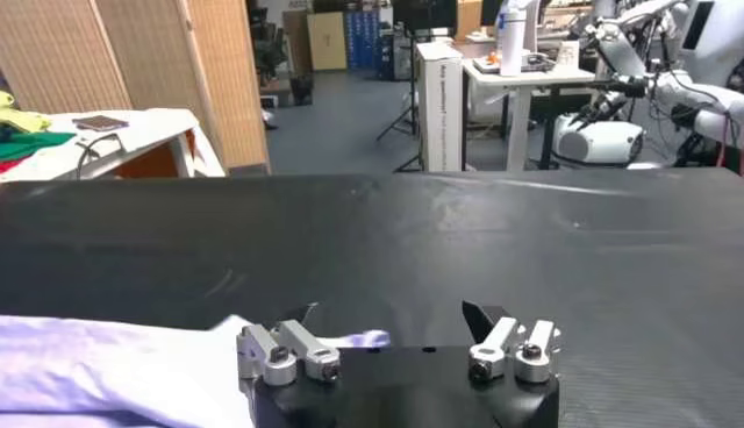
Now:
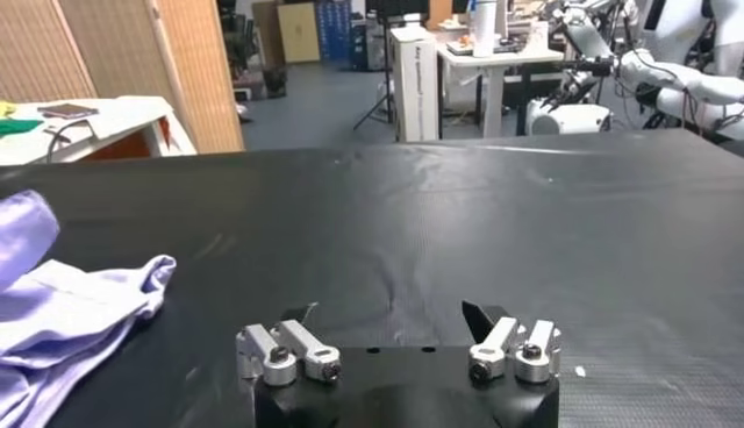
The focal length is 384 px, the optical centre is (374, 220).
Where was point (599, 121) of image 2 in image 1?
[630, 139]
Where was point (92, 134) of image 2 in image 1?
[120, 147]
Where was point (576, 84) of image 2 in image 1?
[607, 102]
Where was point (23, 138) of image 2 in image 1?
[56, 152]
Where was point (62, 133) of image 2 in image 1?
[92, 146]
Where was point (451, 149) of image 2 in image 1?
[473, 183]
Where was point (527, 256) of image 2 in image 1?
[547, 316]
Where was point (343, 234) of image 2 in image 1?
[355, 278]
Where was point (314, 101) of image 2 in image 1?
[339, 110]
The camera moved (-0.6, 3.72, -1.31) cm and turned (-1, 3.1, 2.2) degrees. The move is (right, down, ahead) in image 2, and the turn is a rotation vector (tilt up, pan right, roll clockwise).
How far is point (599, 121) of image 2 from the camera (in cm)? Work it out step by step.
Same point in image 1: (630, 139)
Lens distortion: small
With the camera's turn undone = (630, 139) rotated by (1, -3.1, -2.2) degrees = (599, 126)
Disparity in y = 126 - 121 = 5 px, too small to triangulate
Depth by eye ≈ 260.3 cm
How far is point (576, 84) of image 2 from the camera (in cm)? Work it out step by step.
Same point in image 1: (607, 102)
Lens distortion: small
With the camera's turn undone = (607, 102) rotated by (1, -3.1, -2.2) degrees = (576, 90)
Disparity in y = 90 - 84 = 6 px, too small to triangulate
Depth by eye ≈ 192.6 cm
